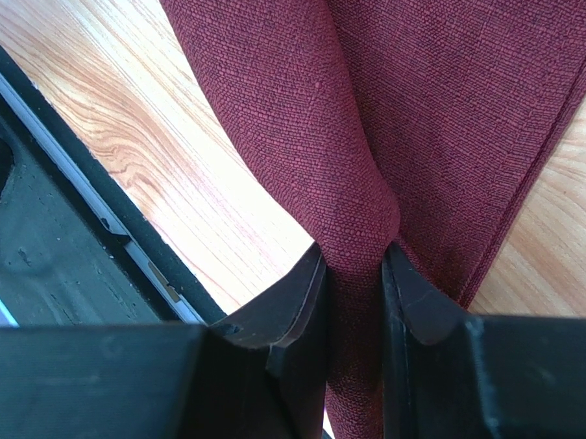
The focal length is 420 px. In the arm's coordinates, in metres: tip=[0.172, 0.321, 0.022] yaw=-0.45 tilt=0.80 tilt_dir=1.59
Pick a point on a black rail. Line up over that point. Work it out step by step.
Black rail: at (32, 196)
Going straight down, the gripper lands at: (366, 243)
Offset right in the picture ≈ -0.225 m
Offset up in the picture ≈ 0.004 m
Picture right, in the arm's axes = (cos(yaw), sin(yaw)) = (cos(-0.45), sin(-0.45)) = (0.900, -0.435)
Picture up, in the arm's axes = (-sin(yaw), cos(yaw)) = (0.435, 0.900)
Move = offset right × picture right + offset up × picture up = -0.225 × (0.900, -0.435) + 0.004 × (0.435, 0.900) = (-0.201, 0.101) m
New position = tip + move = (0.172, 0.321) + (-0.201, 0.101) = (-0.029, 0.422) m
Distance to move = √((-0.201)² + 0.101²) = 0.225 m
Lined up before the move (within 0.02 m)? 0.225 ≥ 0.02, so no
